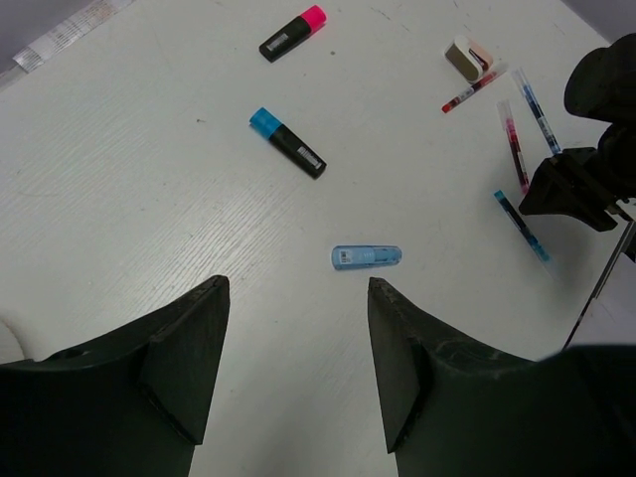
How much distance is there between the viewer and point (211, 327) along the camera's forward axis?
0.408 ft

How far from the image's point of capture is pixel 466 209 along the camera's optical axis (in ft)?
1.688

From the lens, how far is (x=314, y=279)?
1.472ft

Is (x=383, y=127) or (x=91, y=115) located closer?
(x=91, y=115)

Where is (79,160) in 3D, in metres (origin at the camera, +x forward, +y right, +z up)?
(0.423, -0.252, 0.089)

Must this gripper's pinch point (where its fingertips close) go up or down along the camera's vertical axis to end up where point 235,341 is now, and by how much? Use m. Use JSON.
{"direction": "down", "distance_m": 0.089}

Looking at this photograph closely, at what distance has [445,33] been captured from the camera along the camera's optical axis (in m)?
0.578

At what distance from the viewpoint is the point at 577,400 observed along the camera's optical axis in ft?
0.114

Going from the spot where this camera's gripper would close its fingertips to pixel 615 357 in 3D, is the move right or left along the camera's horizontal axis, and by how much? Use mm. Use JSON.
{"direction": "right", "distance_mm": 32}

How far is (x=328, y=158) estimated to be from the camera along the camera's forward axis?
489 millimetres

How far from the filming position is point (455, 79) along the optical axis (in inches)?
22.10

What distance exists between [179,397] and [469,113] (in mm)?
569

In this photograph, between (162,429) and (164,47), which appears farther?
(164,47)

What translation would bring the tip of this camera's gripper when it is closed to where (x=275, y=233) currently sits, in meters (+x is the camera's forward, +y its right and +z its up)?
(0.302, -0.035, 0.027)

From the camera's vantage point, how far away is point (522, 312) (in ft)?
1.627

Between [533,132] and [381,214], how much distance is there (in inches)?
11.18

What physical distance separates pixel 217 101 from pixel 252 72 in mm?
64

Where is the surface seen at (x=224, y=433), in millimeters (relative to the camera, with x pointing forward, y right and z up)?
(391, -87, -193)

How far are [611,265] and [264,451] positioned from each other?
52.4 centimetres

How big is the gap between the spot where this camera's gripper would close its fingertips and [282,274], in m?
0.294

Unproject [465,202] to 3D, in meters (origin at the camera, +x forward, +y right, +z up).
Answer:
(0.517, 0.206, 0.053)

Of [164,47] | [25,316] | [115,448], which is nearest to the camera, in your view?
[115,448]

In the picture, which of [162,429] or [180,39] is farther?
[180,39]

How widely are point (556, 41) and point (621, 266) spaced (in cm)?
37.1

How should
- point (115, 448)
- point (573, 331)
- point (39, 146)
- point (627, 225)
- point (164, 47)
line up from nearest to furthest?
point (115, 448) → point (39, 146) → point (164, 47) → point (573, 331) → point (627, 225)

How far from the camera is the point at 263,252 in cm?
44.3

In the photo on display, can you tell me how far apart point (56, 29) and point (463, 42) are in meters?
0.527
